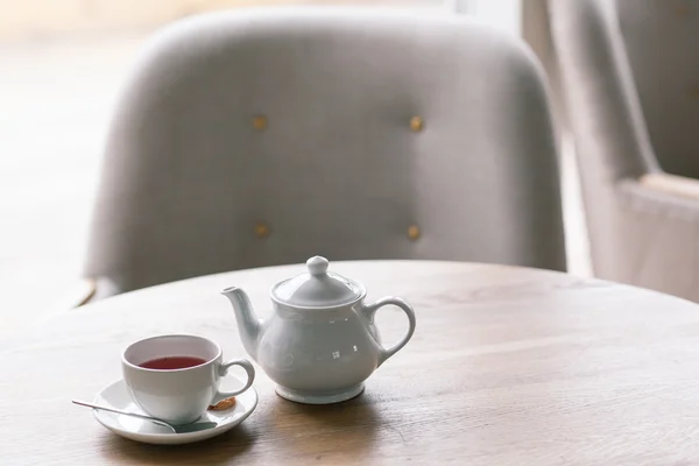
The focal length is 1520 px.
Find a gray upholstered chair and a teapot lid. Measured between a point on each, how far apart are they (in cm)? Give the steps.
Gray upholstered chair: pixel (326, 147), depth ≈ 222.0 cm
Teapot lid: pixel (317, 288), depth ≈ 140.2 cm
Gap across the image ≈ 17.6 cm
Depth gap = 222.0 - 140.2 = 81.8 cm
Total distance = √(gap across the image² + depth gap²) = √(17.6² + 81.8²) = 83.7 cm
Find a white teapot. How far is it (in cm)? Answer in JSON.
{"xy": [316, 336], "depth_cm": 138.4}
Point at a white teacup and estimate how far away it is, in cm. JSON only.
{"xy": [176, 376], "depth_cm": 132.3}
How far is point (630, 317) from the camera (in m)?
1.650
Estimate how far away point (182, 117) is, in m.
2.180
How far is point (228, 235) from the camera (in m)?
2.219
